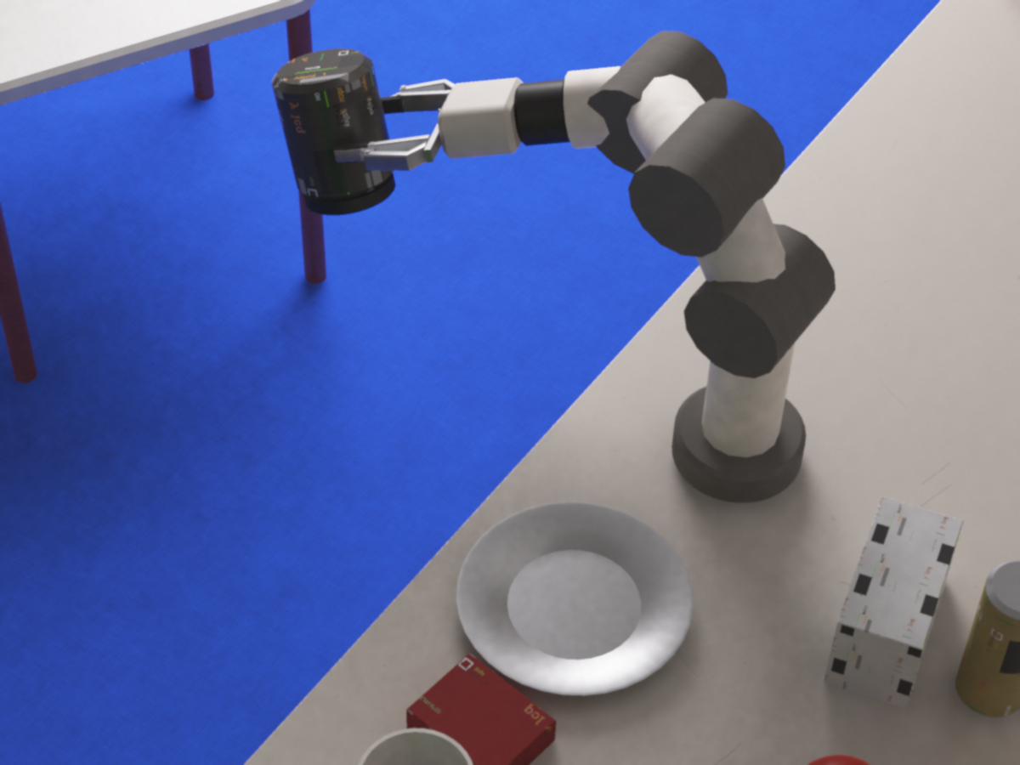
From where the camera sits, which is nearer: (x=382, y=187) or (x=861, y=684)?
(x=861, y=684)

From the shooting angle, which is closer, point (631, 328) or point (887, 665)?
point (887, 665)

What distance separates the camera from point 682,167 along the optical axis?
1573 mm

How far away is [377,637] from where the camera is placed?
1.691m

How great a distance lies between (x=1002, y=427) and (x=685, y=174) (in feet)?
1.437

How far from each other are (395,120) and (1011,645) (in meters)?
1.574

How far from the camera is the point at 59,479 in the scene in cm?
255.2

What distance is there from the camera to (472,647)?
168.7cm

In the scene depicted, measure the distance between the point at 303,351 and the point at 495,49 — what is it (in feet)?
2.012

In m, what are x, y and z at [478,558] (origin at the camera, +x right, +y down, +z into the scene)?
(-0.025, 0.138, 1.725)

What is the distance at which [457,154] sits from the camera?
1800 mm

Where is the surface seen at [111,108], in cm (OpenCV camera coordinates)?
(-53.7, -37.0, 297.0)

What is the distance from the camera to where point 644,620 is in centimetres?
169.9

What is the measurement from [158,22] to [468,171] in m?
0.625

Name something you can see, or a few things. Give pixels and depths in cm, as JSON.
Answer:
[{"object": "plate", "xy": [575, 598], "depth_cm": 171.4}]

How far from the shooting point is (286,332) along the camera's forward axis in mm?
2709

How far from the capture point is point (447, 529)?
251.6 centimetres

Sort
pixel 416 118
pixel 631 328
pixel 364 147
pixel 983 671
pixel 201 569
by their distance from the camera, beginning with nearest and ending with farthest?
pixel 983 671, pixel 364 147, pixel 201 569, pixel 631 328, pixel 416 118
